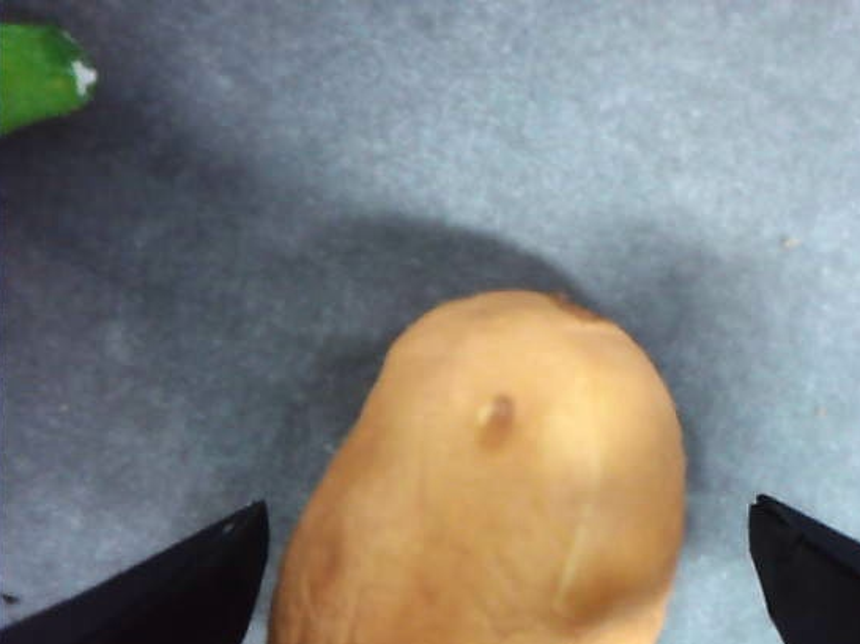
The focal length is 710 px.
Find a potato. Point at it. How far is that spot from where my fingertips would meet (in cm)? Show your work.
Where the fingertips would meet: pixel (510, 523), depth ≈ 13.3 cm
Potato: pixel (490, 521), depth ≈ 9.5 cm
Ahead = object depth - fingertip depth = 9.5 - 13.3 = -3.8 cm
Right of the fingertips ≈ -0.3 cm
Down from the fingertips ≈ -0.8 cm
Straight-line distance = √(ahead² + right² + down²) = √((-3.8)² + (-0.3)² + (-0.8)²) = 3.9 cm
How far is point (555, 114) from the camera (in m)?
0.130
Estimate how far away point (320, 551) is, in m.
0.102
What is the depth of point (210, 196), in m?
0.135
